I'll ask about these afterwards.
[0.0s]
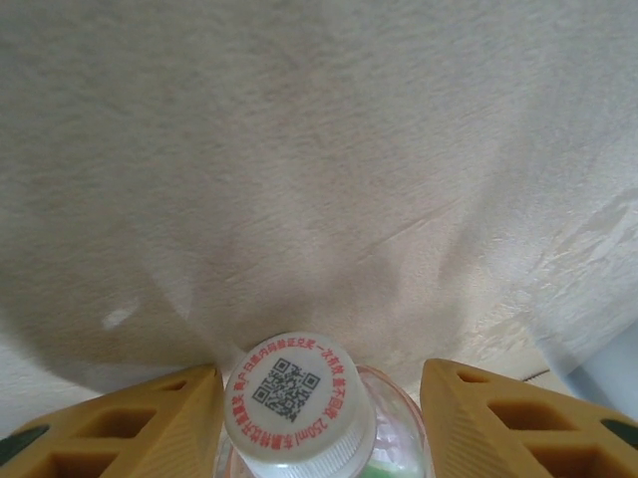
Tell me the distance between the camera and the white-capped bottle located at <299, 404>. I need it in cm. I'd estimate 7.6 cm.
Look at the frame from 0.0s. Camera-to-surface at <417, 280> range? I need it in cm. Somewhere near 10.0 cm.
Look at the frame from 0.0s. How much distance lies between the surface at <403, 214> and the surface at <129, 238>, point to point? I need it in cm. Somewhere around 4.8 cm.
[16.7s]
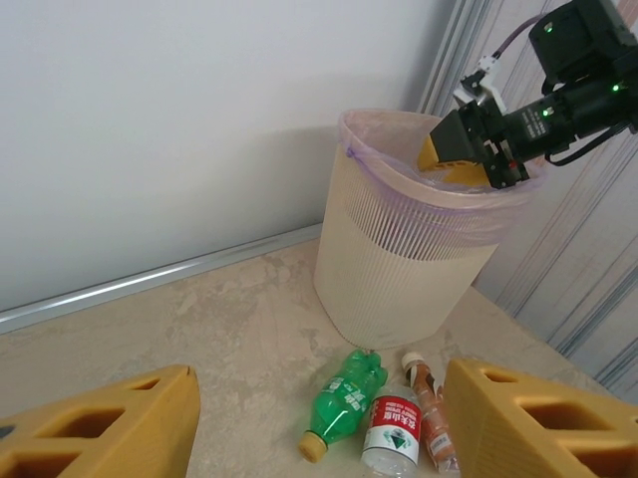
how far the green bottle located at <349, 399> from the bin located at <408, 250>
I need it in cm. Straight line: 19.4 cm.
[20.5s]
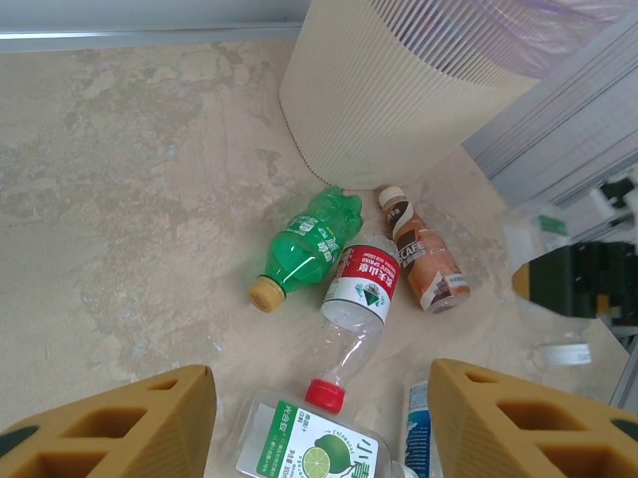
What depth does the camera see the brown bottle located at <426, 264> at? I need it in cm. 42.4 cm from the camera.
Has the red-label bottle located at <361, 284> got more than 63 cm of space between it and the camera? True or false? False.
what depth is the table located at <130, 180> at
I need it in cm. 38.0 cm, roughly.
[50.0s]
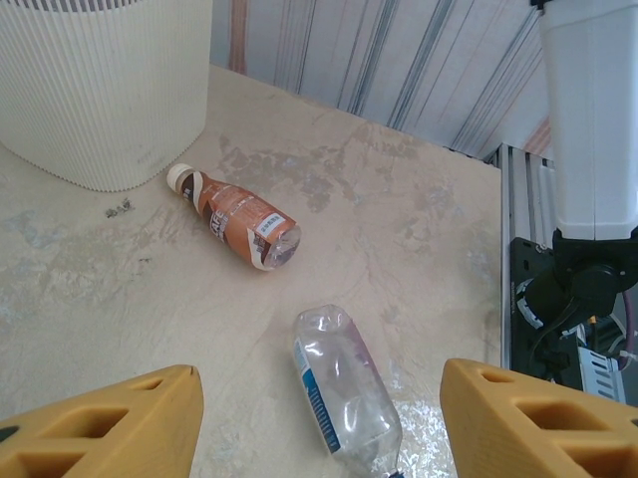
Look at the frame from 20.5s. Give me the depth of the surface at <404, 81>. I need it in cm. It's 35.4 cm away.
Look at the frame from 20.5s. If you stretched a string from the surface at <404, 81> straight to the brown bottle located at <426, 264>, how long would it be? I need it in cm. Just about 19.1 cm.
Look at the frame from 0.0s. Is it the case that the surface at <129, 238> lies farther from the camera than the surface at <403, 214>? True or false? False.
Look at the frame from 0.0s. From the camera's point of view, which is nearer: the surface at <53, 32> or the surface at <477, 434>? The surface at <53, 32> is closer to the camera.
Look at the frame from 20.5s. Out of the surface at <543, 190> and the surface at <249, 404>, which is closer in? The surface at <249, 404>, it seems.
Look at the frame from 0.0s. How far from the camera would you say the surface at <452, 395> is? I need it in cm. The camera is 7.2 cm from the surface at <452, 395>.
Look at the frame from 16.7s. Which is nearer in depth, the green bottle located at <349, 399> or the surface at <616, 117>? The surface at <616, 117> is closest.
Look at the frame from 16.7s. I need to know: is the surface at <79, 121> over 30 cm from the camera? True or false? True.
